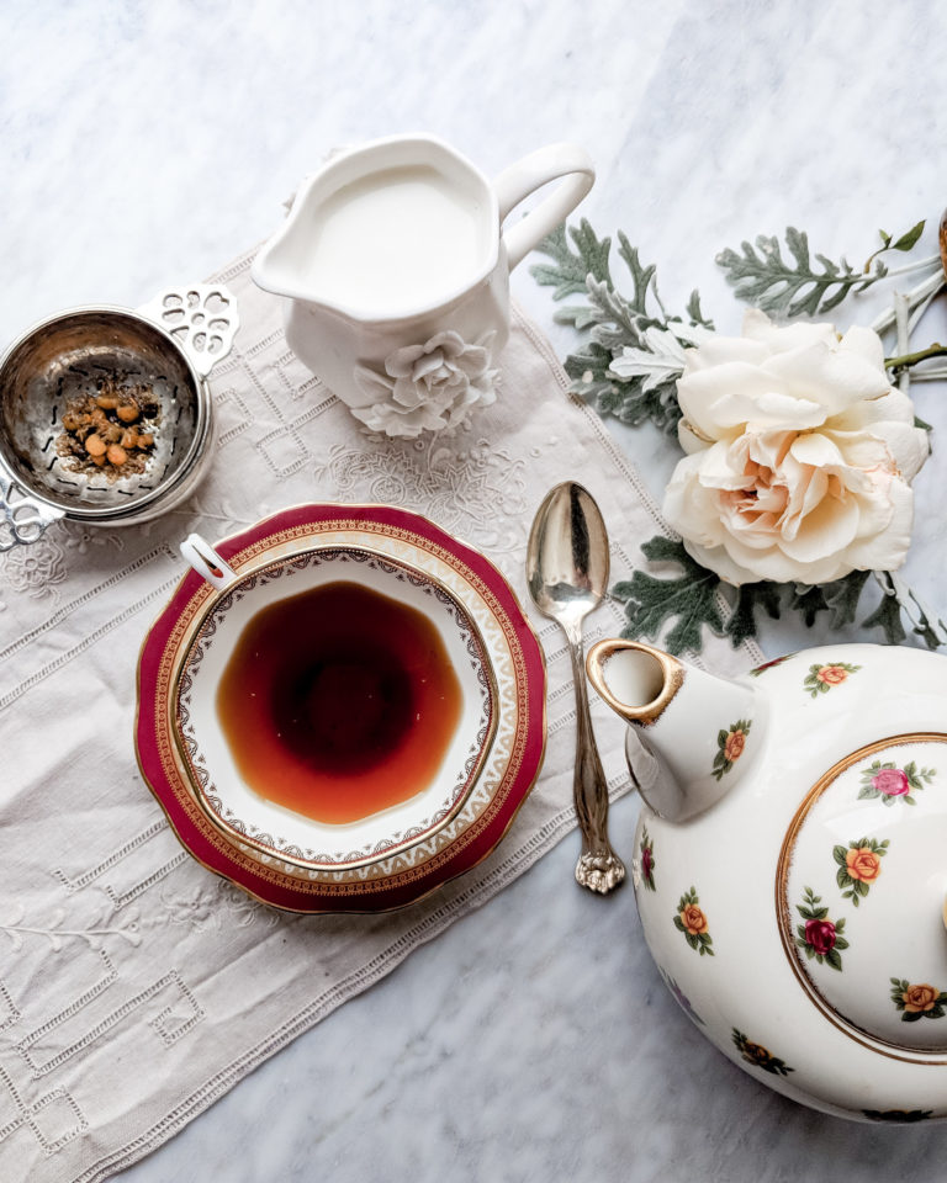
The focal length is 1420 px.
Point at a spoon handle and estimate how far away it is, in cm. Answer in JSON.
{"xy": [591, 794], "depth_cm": 49.4}
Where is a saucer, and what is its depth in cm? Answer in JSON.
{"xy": [472, 801], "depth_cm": 47.8}
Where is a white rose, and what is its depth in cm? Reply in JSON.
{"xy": [793, 456], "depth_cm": 44.7}
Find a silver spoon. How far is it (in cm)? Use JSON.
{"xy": [571, 603], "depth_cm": 50.0}
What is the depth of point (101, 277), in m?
0.519
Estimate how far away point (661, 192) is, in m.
0.523
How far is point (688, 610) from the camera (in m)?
0.504
